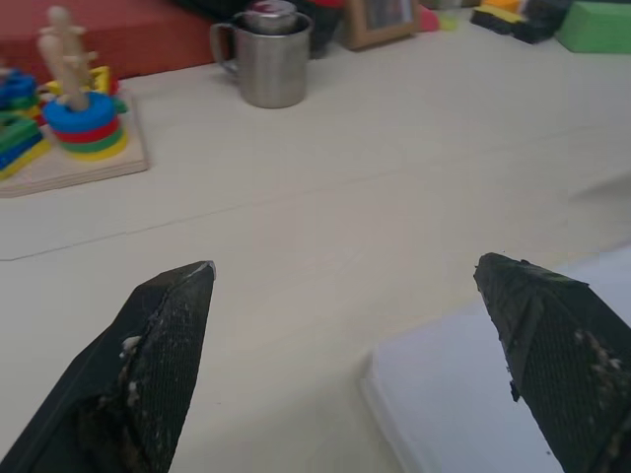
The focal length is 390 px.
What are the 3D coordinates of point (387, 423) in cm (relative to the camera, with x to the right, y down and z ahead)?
(3.6, 9.0, 18.8)

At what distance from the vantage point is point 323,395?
198 millimetres

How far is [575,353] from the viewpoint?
0.217ft

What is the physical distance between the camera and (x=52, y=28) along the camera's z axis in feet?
0.96

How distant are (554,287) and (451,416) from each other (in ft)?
0.46

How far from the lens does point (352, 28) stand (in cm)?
48.8

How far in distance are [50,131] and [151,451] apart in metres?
0.36

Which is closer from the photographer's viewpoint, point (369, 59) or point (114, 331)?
point (114, 331)

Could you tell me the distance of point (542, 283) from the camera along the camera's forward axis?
77 mm

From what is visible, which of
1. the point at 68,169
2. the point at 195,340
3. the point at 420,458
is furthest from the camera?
the point at 68,169

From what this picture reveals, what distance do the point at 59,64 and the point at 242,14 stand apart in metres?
0.17

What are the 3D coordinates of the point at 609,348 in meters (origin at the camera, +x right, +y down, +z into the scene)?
(0.046, 0.017, 0.060)

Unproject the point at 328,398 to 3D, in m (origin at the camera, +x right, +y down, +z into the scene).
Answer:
(0.007, 0.082, 0.197)

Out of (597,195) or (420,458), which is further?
(597,195)

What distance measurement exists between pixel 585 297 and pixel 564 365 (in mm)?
13

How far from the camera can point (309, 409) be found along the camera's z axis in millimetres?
194

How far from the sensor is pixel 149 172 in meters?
0.32

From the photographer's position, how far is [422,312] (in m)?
0.23

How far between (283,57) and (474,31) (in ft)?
1.23

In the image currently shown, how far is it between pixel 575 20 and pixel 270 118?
473 millimetres

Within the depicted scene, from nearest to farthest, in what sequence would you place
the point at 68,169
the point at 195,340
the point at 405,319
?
the point at 195,340
the point at 405,319
the point at 68,169

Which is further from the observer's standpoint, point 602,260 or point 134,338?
point 602,260

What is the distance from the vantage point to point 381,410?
19.2cm
